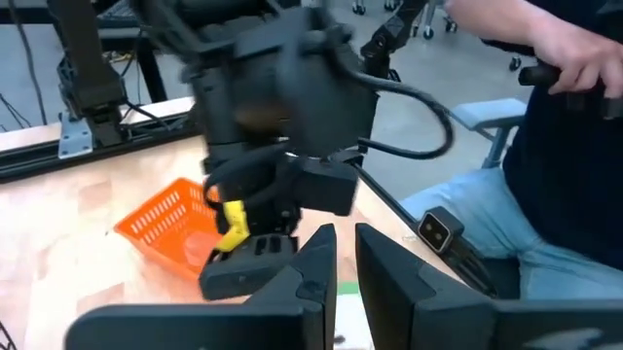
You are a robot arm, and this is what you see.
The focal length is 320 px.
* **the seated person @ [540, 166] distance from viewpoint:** 62.8 cm
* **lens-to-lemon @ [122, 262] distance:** no lemon in view
